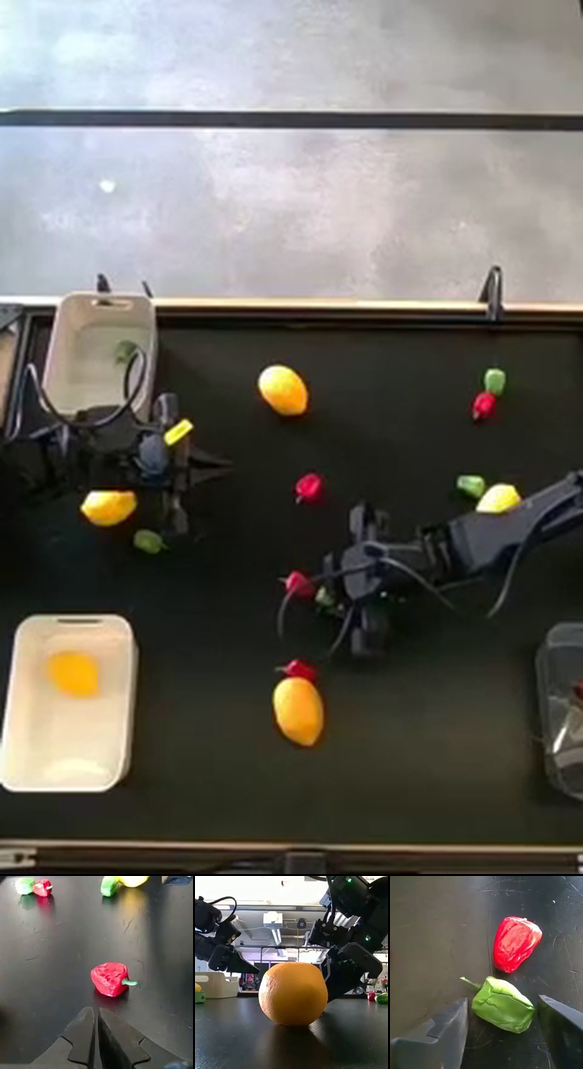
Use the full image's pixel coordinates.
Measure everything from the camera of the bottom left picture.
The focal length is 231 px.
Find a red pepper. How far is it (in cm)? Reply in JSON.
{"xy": [110, 980], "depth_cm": 20.7}
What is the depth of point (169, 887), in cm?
36.9
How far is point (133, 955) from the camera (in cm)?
25.8
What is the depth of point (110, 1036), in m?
0.078
